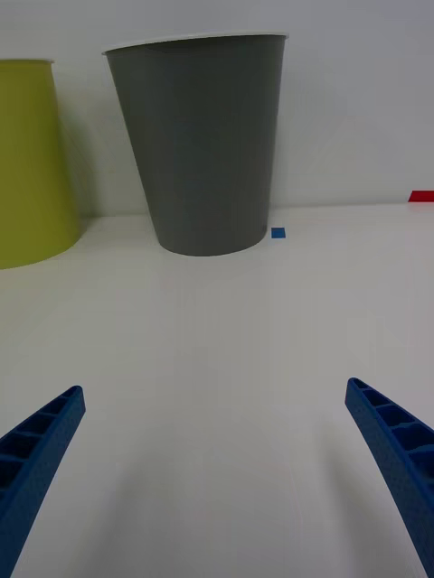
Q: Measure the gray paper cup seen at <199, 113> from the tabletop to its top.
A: Its top is 8.7 inches up.
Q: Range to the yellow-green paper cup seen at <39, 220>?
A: 17.5 inches.
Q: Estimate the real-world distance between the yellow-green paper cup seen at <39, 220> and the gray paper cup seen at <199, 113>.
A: Best guess: 9.7 inches.
